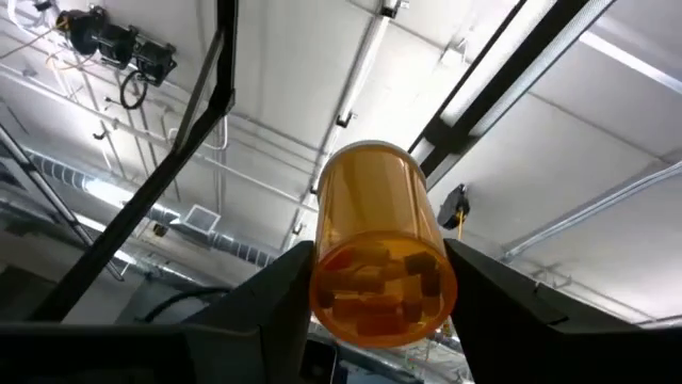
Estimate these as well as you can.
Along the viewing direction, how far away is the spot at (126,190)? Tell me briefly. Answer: 4.57m or so.
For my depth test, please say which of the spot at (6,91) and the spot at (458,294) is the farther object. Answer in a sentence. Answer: The spot at (6,91), it's more distant.
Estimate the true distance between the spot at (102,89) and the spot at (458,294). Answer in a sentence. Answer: That's roughly 4.17m.
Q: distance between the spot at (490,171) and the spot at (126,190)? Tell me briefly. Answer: Close to 4.46m.
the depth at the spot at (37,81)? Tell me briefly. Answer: About 3.48m from the camera.
